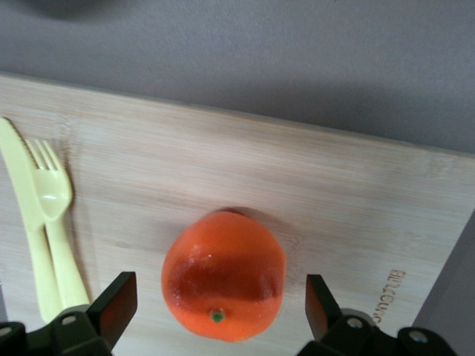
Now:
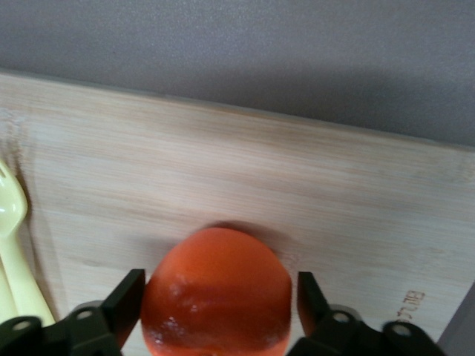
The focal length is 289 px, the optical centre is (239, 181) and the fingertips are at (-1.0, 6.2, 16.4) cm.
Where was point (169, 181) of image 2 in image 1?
[192, 174]
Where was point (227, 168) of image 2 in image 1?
[241, 164]
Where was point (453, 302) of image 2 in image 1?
[429, 280]
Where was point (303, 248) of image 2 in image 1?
[302, 232]
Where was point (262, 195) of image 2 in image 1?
[269, 186]
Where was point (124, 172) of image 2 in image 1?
[155, 166]
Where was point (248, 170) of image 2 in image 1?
[258, 166]
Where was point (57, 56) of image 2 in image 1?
[103, 72]
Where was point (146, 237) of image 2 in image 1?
[171, 222]
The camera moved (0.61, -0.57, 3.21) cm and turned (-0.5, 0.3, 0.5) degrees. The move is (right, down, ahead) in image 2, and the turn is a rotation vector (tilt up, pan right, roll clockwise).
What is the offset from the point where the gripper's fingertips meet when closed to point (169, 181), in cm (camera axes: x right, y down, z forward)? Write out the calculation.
In image 1: (192, 174)
Lens distortion: small
With the camera's turn undone = (192, 174) rotated by (0.5, -0.3, -0.5) degrees = (190, 172)
Shift in x = 190 - 169 = 21 px
Pixels from centre = 190 - 239 = -49 px
Depth = (focal length × move right - pixels from centre × move ahead) / shift = (289 × 0.61 - (-49) × 3.21) / 21 = (176.29 - (-157.29)) / 21 = 333.58 / 21 = 15.9 cm
Right of the camera = (x - centre x) × depth / focal length = (169 - 239) × 15.9 / 289 = -3.9 cm
Down from the camera = (y - centre y) × depth / focal length = (181 - 181) × 15.9 / 289 = 0.0 cm
Offset = (right, down, depth) - fingertips = (-3.9, 0.0, 15.9) - (-1.0, 6.2, 16.4) = (-2.9, -6.2, -0.5) cm
Between the fingers? no
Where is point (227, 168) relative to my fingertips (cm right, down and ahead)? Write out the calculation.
In image 1: (241, 164)
Lens distortion: small
With the camera's turn undone = (241, 164) rotated by (0.5, -0.3, -0.5) degrees = (239, 161)
Shift in x = 239 - 227 = 12 px
Pixels from centre = 239 - 239 = 0 px
Depth = (focal length × move right - pixels from centre × move ahead) / shift = (289 × 0.61 - 0 × 3.21) / 12 = (176.29 - 0) / 12 = 176.29 / 12 = 14.7 cm
Right of the camera = (x - centre x) × depth / focal length = (227 - 239) × 14.7 / 289 = -0.6 cm
Down from the camera = (y - centre y) × depth / focal length = (168 - 181) × 14.7 / 289 = -0.7 cm
Offset = (right, down, depth) - fingertips = (-0.6, -0.7, 14.7) - (-1.0, 6.2, 16.4) = (0.4, -6.9, -1.7) cm
Between the fingers? no
